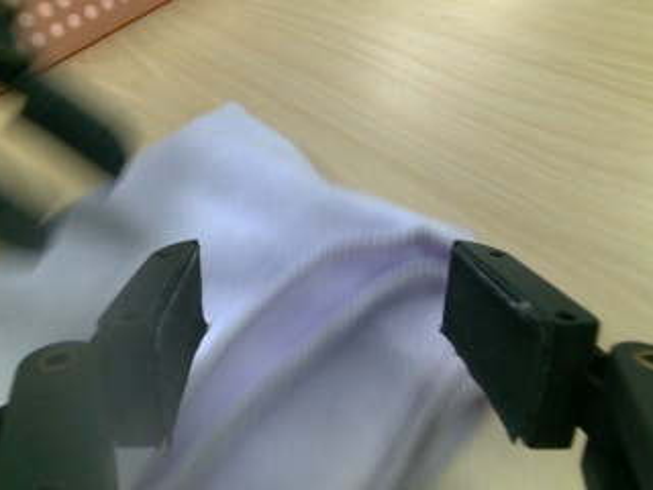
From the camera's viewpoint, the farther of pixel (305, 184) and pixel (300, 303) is pixel (305, 184).
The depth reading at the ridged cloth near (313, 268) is 20 cm.
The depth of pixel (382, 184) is 23 cm.
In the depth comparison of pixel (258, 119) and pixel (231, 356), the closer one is pixel (231, 356).
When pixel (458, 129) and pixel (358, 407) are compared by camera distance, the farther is pixel (458, 129).
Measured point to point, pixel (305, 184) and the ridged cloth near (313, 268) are 5 cm apart.
